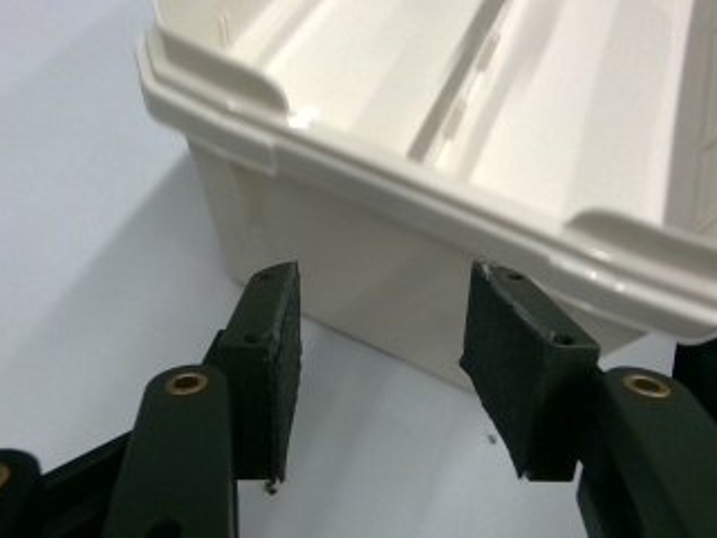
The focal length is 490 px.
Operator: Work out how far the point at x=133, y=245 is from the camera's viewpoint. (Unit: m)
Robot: Looks like 0.248 m.
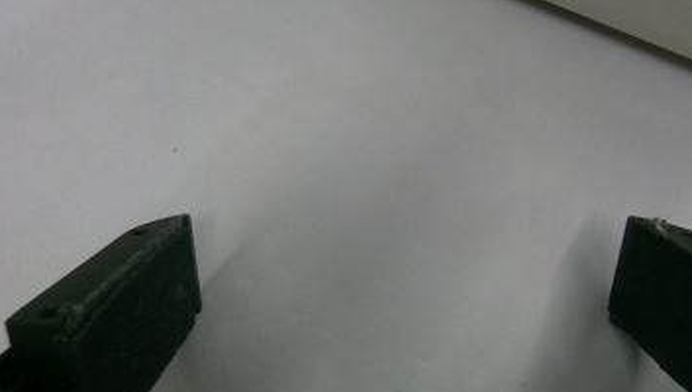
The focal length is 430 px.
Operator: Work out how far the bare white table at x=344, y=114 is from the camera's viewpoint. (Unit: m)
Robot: Looks like 0.123 m.
